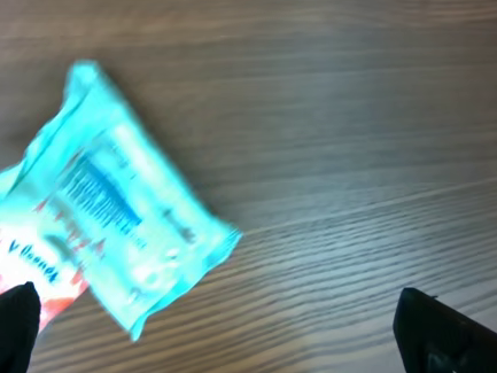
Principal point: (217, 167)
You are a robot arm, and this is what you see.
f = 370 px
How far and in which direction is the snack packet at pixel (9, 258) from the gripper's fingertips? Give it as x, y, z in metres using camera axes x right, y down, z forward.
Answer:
(-0.094, 0.007, 0.073)
